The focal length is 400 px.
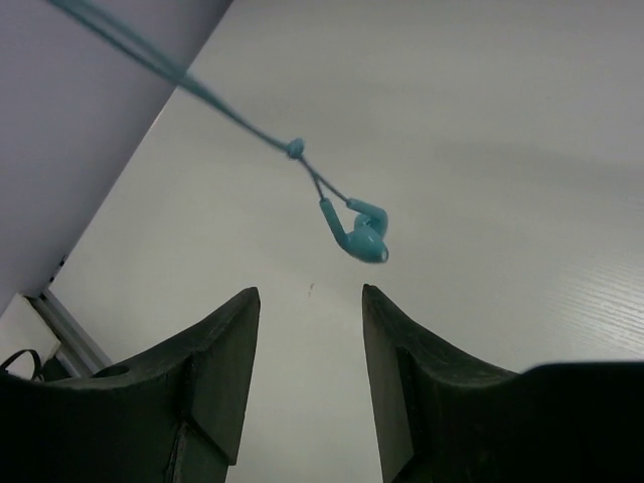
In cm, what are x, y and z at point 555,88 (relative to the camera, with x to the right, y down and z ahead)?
(19.7, -13.3, 33.3)

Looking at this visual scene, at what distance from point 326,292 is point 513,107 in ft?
0.762

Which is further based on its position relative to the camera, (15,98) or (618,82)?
(15,98)

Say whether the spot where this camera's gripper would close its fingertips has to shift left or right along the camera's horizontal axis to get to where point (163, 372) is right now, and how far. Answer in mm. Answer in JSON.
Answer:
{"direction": "left", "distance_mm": 24}

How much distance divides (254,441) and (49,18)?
632 millimetres

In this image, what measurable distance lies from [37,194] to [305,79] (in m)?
0.457

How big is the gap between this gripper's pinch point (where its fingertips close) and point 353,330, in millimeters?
196

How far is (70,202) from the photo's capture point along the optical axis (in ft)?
2.137

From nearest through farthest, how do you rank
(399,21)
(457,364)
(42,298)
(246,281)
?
(457,364) < (246,281) < (399,21) < (42,298)

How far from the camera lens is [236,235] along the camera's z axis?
0.448 metres

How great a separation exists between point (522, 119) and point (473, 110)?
0.149 feet

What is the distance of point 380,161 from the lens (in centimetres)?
39.1

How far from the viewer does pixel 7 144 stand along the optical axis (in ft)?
1.864

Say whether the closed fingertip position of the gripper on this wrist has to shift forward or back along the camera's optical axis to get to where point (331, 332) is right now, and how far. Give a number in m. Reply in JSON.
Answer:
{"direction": "forward", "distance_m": 0.196}

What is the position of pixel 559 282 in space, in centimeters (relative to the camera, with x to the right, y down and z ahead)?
(16.5, 2.6, 27.5)

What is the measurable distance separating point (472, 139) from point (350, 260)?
15.3 centimetres

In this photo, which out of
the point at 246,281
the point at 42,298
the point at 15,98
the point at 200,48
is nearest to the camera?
the point at 246,281

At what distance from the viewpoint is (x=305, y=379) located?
13.35 inches

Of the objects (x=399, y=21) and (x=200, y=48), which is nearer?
(x=399, y=21)

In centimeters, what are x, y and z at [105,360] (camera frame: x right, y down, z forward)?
(-26.3, 14.0, 47.3)

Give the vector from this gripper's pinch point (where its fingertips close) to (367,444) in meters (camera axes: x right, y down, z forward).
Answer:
(0.038, 0.130, 0.145)

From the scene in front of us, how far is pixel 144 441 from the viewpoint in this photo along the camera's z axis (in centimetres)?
5.8

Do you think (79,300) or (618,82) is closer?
(618,82)

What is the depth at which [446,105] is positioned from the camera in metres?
0.380

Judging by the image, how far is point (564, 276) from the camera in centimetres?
27.5

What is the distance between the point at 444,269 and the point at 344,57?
11.89 inches

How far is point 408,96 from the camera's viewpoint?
1.337 feet
